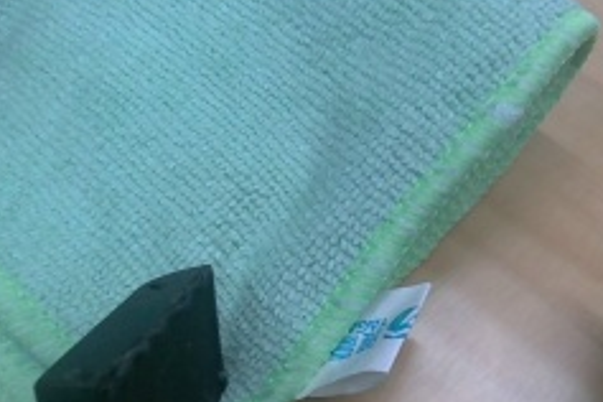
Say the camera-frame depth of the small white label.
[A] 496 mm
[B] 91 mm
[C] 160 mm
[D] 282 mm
[B] 91 mm
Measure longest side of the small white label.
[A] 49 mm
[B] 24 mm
[B] 24 mm
